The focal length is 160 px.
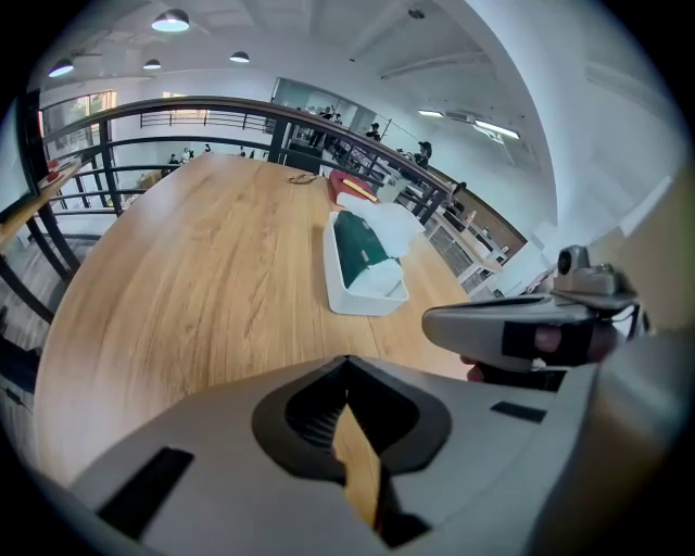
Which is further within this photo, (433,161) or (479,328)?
(433,161)

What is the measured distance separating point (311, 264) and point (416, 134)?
6921 millimetres

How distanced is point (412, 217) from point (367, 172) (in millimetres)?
2653

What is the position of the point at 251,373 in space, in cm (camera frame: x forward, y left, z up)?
(15.6, 11.0, -10.9)

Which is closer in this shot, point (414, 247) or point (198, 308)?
point (198, 308)

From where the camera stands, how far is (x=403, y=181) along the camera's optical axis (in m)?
0.69

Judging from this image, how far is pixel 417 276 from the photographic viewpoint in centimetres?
44.5

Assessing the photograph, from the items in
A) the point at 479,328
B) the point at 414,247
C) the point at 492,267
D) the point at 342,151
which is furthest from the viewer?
the point at 342,151

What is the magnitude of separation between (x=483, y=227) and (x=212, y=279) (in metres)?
5.72

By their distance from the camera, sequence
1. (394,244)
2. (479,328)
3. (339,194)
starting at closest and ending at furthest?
(479,328), (394,244), (339,194)

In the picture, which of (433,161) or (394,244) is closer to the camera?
(394,244)

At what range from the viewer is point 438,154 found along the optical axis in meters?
4.45

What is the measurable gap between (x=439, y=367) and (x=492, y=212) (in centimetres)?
555.4

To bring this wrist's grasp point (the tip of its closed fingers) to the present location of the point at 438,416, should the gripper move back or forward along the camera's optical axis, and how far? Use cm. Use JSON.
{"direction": "back", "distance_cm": 6.9}

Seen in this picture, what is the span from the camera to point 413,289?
39.3 centimetres

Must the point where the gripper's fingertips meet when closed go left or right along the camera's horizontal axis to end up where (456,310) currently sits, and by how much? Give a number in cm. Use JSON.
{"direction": "right", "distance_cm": 6.0}

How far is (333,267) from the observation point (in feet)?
0.85

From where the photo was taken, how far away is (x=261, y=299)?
0.22 metres

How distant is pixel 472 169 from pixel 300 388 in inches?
248.46

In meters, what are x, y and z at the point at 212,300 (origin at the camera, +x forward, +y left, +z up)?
(0.184, 0.183, -0.030)

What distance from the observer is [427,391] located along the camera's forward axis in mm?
56

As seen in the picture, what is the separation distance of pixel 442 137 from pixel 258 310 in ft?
23.14

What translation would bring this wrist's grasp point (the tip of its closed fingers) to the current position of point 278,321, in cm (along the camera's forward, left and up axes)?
(10.0, 10.2, -0.7)

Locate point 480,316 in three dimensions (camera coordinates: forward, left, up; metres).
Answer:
(0.071, -0.069, -0.020)

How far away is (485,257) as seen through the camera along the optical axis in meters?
1.24

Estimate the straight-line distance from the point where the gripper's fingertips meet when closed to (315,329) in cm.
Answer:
13.0

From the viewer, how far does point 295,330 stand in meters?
0.21
